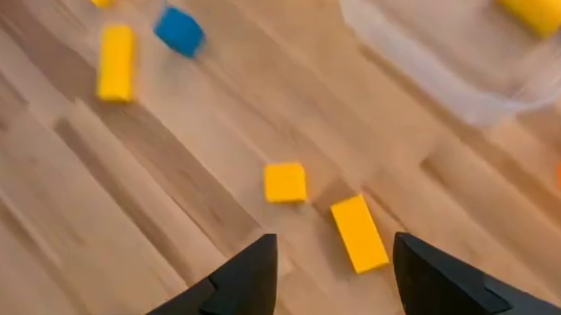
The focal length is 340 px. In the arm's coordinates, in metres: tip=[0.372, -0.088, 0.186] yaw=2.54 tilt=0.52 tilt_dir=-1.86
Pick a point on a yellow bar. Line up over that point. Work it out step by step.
Yellow bar: pixel (360, 234)
Going straight down, the gripper lands at: (357, 238)
Offset right in the picture ~ 0.003 m
Offset up in the picture ~ 0.004 m
Picture right, in the arm's axes = (cos(yaw), sin(yaw)) = (cos(2.54), sin(2.54)) = (-0.824, 0.566)
Picture up, in the arm's axes = (-sin(yaw), cos(yaw)) = (-0.566, -0.824)
Move = offset right * picture right + offset up * picture up = 0.003 * (-0.824, 0.566) + 0.004 * (-0.566, -0.824) = (-0.005, -0.002) m
Goal = tip + move = (0.372, -0.088) + (-0.005, -0.002) = (0.367, -0.090) m
Length of the move = sqrt((-0.005)**2 + (-0.002)**2) = 0.005 m
Lined up to begin with (within 0.02 m)? 0.005 < 0.02, so yes
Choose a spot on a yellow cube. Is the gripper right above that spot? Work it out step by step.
Yellow cube: pixel (284, 182)
Going straight down, the gripper lands at: (357, 238)
Offset right in the picture ~ -0.059 m
Offset up in the picture ~ 0.047 m
Picture right, in the arm's axes = (cos(yaw), sin(yaw)) = (cos(2.54), sin(2.54)) = (-0.824, 0.566)
Picture up, in the arm's axes = (-sin(yaw), cos(yaw)) = (-0.566, -0.824)
Move = offset right * picture right + offset up * picture up = -0.059 * (-0.824, 0.566) + 0.047 * (-0.566, -0.824) = (0.022, -0.072) m
Goal = tip + move = (0.372, -0.088) + (0.022, -0.072) = (0.394, -0.160) m
Length of the move = sqrt(0.022**2 + (-0.072)**2) = 0.075 m
Lined up (within 0.02 m)? 0.075 >= 0.02, so no
